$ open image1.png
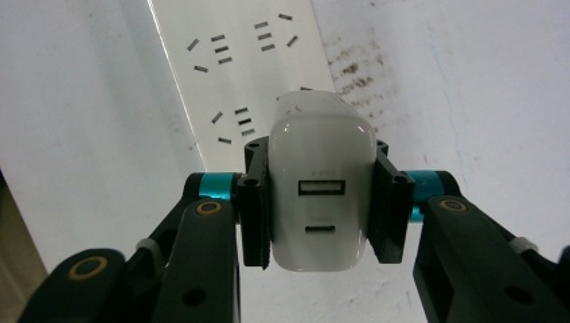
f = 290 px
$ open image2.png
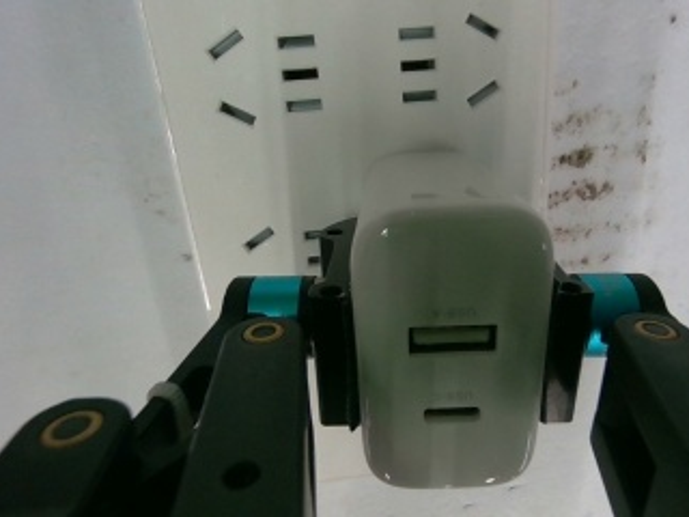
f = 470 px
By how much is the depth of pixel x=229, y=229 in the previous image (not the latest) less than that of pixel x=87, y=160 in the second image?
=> 0.066 m
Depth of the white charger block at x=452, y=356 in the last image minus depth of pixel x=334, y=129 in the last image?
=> -0.030 m
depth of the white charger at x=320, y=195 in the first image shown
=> 0.092 m
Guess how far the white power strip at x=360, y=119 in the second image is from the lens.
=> 0.103 m
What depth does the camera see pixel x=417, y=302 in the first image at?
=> 0.222 m
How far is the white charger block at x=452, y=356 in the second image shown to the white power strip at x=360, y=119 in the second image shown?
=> 0.056 m
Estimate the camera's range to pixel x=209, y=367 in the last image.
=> 0.077 m
